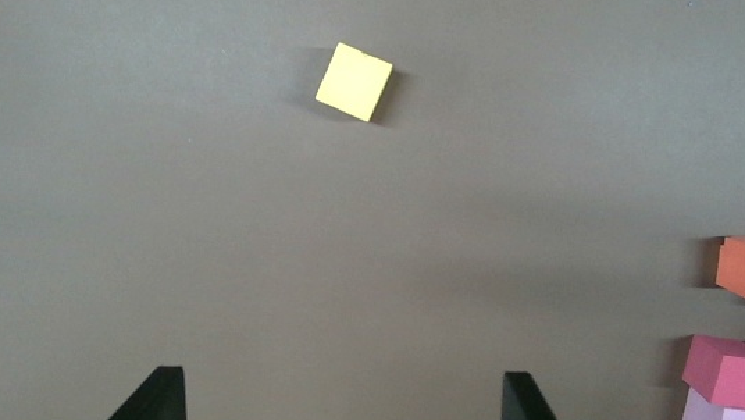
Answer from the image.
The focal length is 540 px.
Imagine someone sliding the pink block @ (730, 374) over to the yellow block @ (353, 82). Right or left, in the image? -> left
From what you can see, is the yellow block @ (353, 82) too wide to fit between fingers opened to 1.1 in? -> yep
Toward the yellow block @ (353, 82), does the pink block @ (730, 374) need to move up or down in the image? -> up
